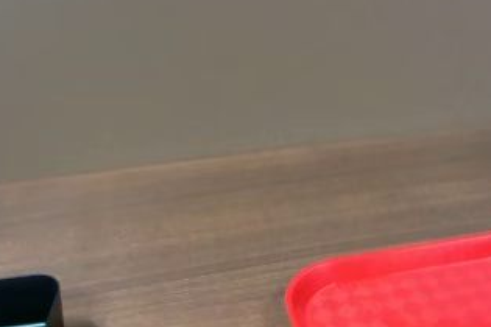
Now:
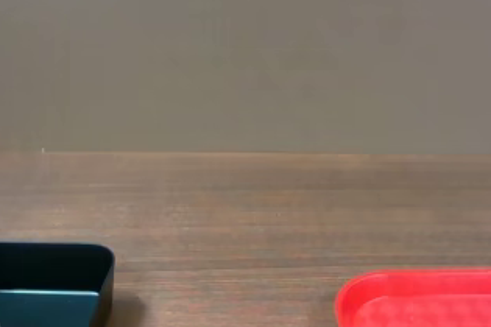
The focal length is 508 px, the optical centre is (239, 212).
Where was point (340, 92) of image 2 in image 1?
[272, 89]
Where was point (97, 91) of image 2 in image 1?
[28, 118]
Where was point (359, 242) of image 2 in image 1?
[305, 234]
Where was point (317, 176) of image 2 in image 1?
[260, 175]
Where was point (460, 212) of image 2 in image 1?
[400, 191]
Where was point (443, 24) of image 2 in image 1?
[360, 11]
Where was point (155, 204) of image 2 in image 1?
[101, 225]
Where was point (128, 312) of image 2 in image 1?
out of view
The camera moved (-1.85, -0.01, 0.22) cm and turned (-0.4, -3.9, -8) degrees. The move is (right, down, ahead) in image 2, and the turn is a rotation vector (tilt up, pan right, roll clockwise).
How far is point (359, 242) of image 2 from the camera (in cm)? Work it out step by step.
Same point in image 1: (305, 234)
Lens distortion: small
Without the rotation = (305, 234) rotated by (0.4, 3.9, 8) degrees = (337, 242)
Parallax in x = 337 - 359 = -22 px
Pixels from centre = 337 - 239 = 98 px
Depth = (focal length * move right - pixels from centre * move ahead) / parallax = (508 * (-1.85) - 98 * 0.22) / (-22) = (-939.8 - 21.56) / (-22) = -961.36 / (-22) = 43.7 cm
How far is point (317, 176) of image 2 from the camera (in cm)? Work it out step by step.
Same point in image 1: (260, 175)
Lens distortion: small
Without the rotation = (260, 175) rotated by (0.4, 3.9, 8) degrees = (300, 177)
Parallax in x = 300 - 317 = -17 px
Pixels from centre = 300 - 239 = 61 px
Depth = (focal length * move right - pixels from centre * move ahead) / parallax = (508 * (-1.85) - 61 * 0.22) / (-17) = (-939.8 - 13.42) / (-17) = -953.22 / (-17) = 56.1 cm
